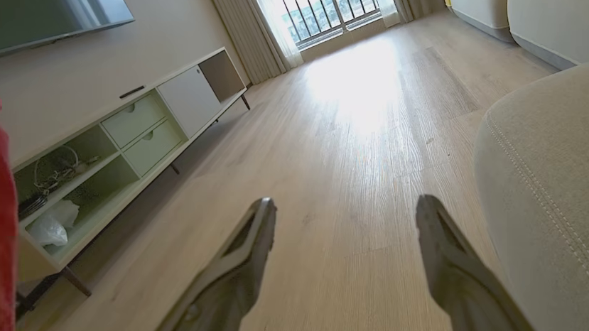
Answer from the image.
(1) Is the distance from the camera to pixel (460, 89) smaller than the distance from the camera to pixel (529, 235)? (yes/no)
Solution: no
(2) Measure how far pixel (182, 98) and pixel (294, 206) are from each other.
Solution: approx. 1.11 m
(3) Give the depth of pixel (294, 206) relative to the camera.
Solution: approx. 1.21 m
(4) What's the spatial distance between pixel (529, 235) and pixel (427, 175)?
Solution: approx. 0.71 m
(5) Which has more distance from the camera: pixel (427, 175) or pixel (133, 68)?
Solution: pixel (133, 68)
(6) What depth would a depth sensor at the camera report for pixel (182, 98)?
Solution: approx. 1.99 m
